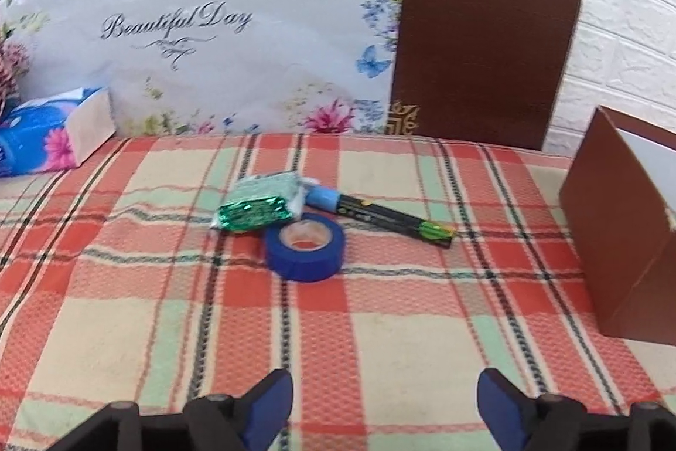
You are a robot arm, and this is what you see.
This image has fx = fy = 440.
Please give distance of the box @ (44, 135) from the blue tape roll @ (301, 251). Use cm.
~32.1 centimeters.
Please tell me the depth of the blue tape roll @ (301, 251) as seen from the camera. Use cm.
~29.6 centimeters.
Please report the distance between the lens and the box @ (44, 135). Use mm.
~332 millimeters.
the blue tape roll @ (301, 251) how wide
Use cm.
~5.6 centimeters.
